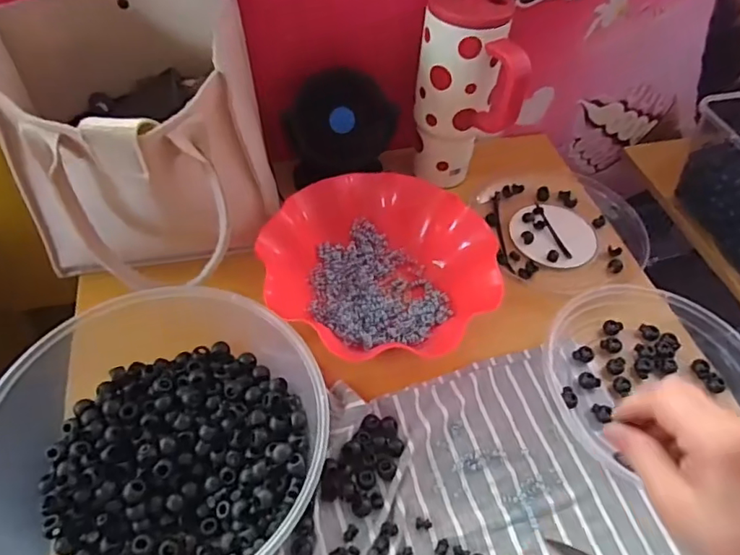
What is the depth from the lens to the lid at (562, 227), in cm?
63.8
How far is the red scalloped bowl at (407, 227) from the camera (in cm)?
54.4
